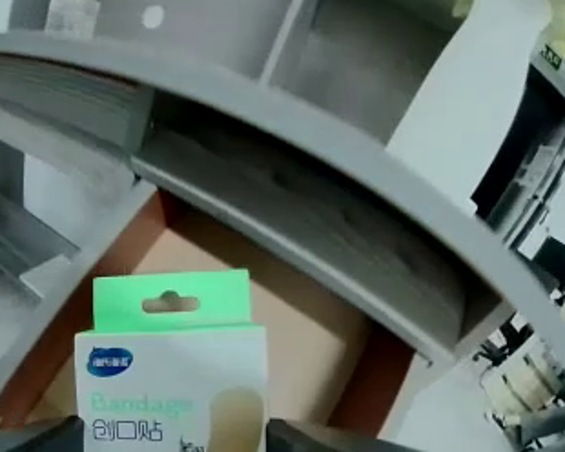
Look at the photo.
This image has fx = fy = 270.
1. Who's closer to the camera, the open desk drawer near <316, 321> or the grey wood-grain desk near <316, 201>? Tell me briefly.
The closer one is the grey wood-grain desk.
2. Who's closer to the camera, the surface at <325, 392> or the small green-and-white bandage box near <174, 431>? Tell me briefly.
The closer one is the small green-and-white bandage box near <174, 431>.
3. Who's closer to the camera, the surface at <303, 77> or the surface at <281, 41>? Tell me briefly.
The closer one is the surface at <281, 41>.
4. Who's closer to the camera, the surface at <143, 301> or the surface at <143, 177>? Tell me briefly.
The closer one is the surface at <143, 301>.
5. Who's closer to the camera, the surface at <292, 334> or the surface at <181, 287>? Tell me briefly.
The closer one is the surface at <181, 287>.
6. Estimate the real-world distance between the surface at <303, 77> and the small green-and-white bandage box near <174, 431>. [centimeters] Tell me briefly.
roughly 53.4 cm
